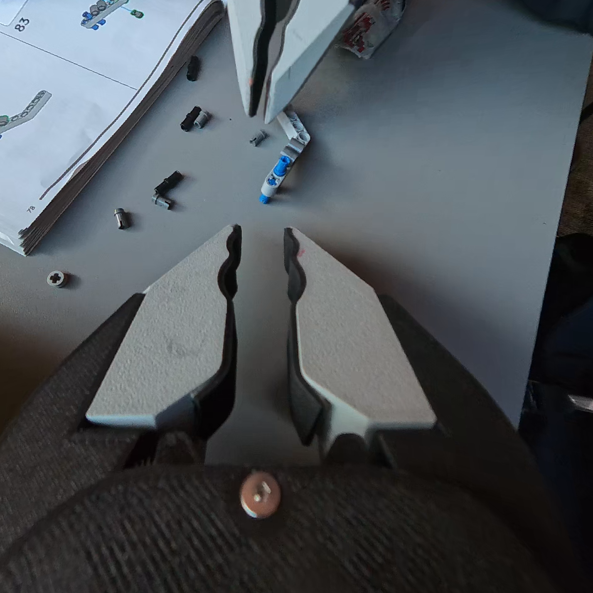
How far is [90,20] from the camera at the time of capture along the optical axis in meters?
0.173

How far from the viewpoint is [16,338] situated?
5.51 inches

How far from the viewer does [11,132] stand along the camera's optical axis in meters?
0.154

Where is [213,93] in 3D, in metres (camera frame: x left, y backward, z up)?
(0.051, -0.186, 0.124)

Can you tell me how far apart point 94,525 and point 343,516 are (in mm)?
35

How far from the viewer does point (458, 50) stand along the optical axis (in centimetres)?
22.0

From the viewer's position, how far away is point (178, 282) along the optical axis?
9.6cm

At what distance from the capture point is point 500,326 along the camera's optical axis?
17.7cm

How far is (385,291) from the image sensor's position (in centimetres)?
17.2

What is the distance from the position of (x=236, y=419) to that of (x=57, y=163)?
0.153 meters

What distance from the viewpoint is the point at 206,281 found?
9.7 centimetres

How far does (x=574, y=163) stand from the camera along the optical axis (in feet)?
3.874

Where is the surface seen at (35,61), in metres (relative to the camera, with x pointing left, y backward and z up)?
(0.154, -0.167, 0.138)

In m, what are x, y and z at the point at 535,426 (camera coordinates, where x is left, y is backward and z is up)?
(-0.129, -0.209, -0.069)

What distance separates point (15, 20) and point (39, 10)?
0.016m

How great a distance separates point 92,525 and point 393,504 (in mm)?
43
